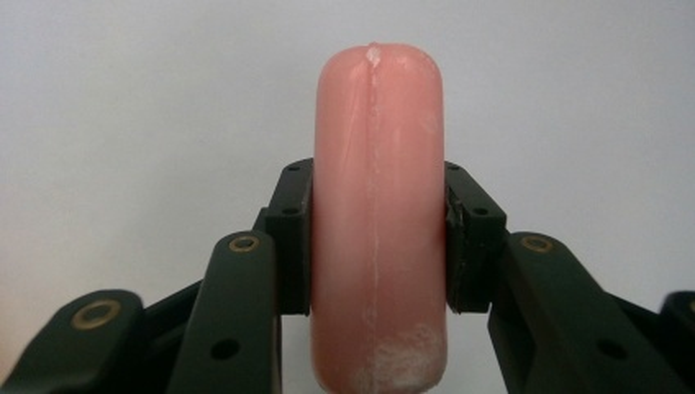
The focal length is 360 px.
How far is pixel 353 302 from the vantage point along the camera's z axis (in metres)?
0.08

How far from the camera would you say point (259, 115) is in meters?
0.18

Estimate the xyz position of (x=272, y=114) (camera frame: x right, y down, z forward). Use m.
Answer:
(-0.039, -0.043, 0.185)

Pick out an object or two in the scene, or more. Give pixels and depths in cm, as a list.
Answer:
- clamped pink sausage (377,222): 7.9 cm

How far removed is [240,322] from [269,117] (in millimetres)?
145

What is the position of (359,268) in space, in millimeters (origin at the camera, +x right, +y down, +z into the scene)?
(3, 16, 79)

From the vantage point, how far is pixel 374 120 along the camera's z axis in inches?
3.12

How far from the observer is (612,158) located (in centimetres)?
19.5

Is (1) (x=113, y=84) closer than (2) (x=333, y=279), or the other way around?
(2) (x=333, y=279)

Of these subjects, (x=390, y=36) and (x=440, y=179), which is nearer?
(x=440, y=179)

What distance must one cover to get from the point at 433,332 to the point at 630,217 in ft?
0.57

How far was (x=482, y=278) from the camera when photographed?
0.08 m

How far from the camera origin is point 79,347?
0.168 feet

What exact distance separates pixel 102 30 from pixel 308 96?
115 mm

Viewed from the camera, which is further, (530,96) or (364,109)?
(530,96)

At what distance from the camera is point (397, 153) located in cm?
7.9

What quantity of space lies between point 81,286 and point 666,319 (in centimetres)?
20.3

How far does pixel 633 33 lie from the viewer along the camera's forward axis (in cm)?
21.1
